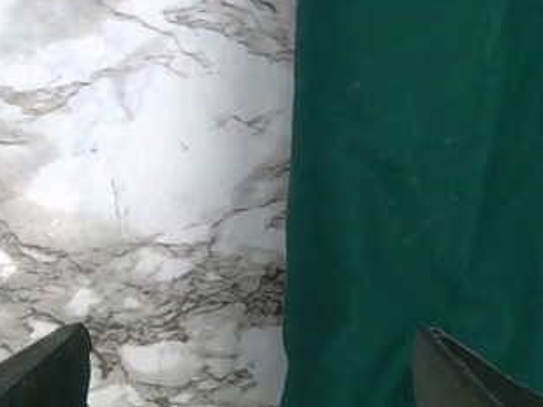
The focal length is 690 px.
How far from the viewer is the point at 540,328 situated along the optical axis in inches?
12.32

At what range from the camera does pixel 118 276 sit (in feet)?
1.11

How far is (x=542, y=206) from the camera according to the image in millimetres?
320

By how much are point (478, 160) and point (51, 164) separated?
198 mm

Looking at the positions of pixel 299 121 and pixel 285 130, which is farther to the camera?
pixel 285 130

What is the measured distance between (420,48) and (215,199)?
0.408 ft

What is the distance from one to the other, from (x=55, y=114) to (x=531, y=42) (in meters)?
0.22

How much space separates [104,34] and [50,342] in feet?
0.78

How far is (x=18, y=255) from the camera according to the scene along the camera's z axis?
328 mm

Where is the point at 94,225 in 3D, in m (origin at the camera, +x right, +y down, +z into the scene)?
(-0.086, 0.011, 0.336)

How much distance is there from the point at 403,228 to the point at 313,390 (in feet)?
0.25

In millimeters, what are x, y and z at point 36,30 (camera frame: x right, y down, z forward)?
(-112, -82, 336)

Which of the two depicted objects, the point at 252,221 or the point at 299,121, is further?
the point at 252,221

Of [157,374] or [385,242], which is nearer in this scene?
[385,242]

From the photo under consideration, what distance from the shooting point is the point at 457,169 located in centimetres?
29.2

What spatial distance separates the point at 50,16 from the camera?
338mm

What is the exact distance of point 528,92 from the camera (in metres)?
0.31

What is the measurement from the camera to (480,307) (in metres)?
0.30

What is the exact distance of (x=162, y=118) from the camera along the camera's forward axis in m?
0.35

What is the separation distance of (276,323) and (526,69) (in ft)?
0.56

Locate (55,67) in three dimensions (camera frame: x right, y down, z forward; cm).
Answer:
(-10.4, -6.5, 33.7)
